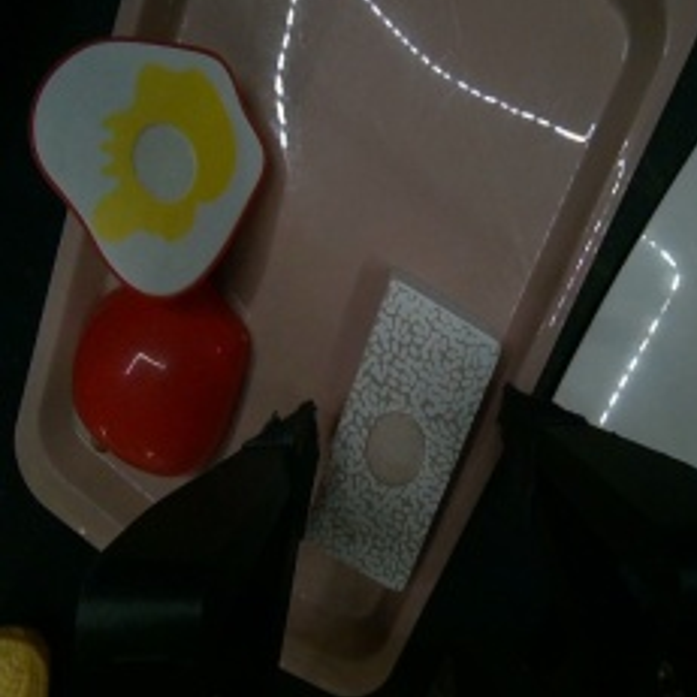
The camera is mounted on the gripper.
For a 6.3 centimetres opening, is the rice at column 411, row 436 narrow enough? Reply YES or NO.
YES
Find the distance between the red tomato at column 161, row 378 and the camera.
Roughly 15.5 centimetres
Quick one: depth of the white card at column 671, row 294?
Roughly 16.4 centimetres
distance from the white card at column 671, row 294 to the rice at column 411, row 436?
Roughly 9.8 centimetres
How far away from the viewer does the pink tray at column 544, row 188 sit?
Roughly 16.2 centimetres
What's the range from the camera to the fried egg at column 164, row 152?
Roughly 14.5 centimetres
